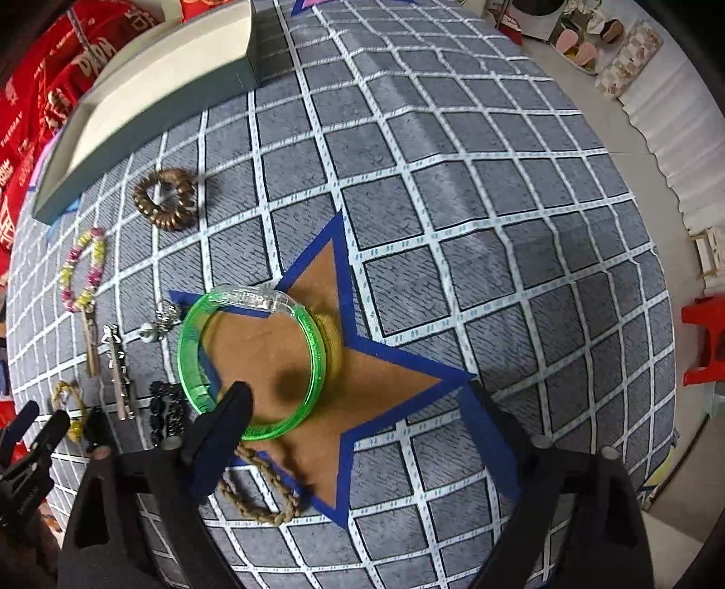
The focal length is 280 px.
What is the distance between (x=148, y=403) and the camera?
12.9cm

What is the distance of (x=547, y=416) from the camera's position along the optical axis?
11.7 cm

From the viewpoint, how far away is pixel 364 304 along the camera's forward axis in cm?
12.9

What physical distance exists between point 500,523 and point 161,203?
0.295 m

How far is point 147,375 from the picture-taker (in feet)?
0.430

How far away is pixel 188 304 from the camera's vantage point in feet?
0.441

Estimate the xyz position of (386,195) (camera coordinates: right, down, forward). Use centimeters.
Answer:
(1.6, -5.9, 13.6)

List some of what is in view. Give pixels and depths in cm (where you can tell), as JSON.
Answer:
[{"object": "red stool", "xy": [707, 340]}, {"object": "green bangle", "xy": [320, 349]}, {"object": "braided rope bracelet", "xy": [272, 476]}, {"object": "brown spiral hair tie", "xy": [177, 220]}, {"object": "black beaded clip", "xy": [172, 413], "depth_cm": 12.4}]

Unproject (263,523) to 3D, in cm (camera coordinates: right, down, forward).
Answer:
(-5.3, 12.3, 11.9)

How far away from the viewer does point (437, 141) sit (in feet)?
0.451

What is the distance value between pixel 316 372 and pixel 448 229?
0.310ft

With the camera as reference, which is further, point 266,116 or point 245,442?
point 266,116

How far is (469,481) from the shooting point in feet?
0.381

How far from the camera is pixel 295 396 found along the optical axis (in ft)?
0.414

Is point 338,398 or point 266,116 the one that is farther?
point 266,116

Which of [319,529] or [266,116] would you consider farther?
[266,116]

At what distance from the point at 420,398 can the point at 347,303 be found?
5.6cm

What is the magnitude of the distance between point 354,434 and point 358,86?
21.3 cm
